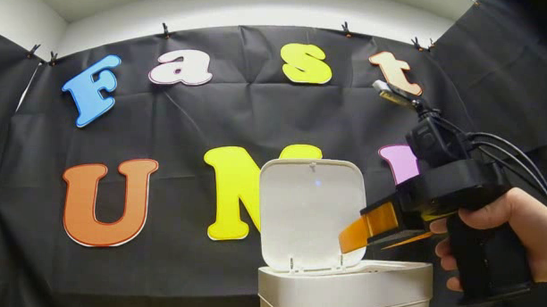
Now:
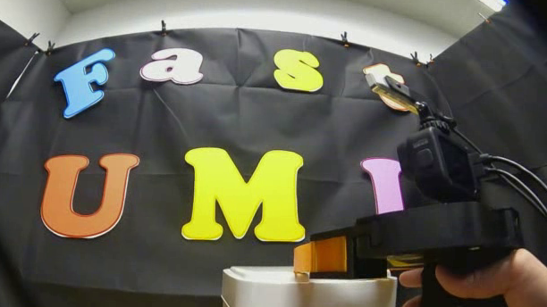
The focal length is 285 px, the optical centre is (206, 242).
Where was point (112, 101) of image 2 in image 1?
[123, 107]
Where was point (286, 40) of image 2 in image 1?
[290, 34]
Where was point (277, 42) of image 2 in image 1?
[281, 37]
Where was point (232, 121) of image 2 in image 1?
[247, 119]
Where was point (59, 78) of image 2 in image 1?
[67, 87]
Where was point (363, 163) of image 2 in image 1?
[380, 152]
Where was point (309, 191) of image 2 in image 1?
hidden
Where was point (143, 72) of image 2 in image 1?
[151, 76]
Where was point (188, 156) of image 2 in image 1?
[207, 157]
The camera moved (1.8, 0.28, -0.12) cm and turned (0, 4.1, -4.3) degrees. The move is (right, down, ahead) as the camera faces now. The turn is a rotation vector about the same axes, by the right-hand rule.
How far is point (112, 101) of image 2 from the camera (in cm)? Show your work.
Same point in image 1: (123, 107)
Lens distortion: too large to triangulate
Depth ≈ 76.3 cm
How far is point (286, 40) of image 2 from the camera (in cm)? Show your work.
Same point in image 1: (290, 34)
Lens distortion: too large to triangulate
Depth ≈ 78.6 cm
